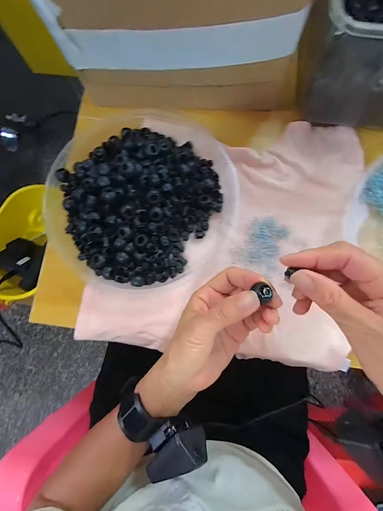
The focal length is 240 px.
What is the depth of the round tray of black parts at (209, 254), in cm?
30.2
